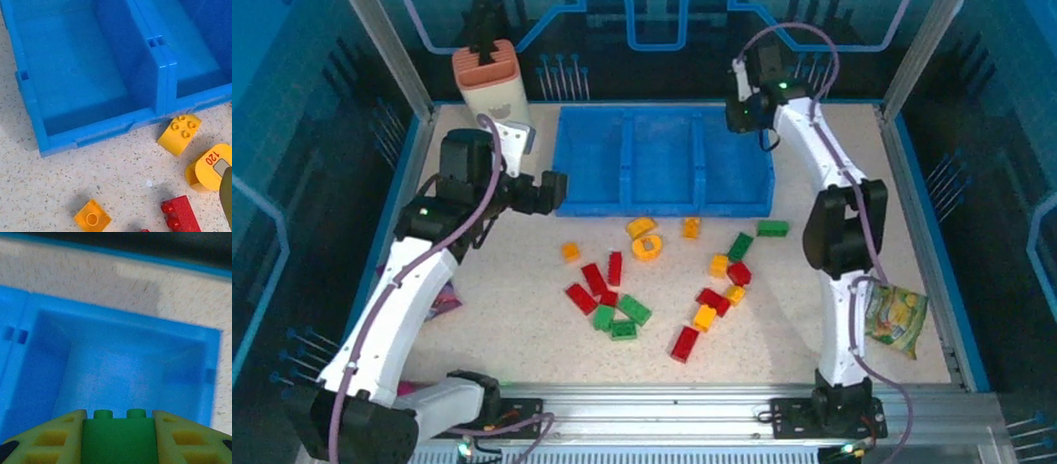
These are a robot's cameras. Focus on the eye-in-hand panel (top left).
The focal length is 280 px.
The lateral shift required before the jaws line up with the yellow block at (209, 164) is 15.4 cm to the right.
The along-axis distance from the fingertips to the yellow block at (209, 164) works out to 18.4 cm.
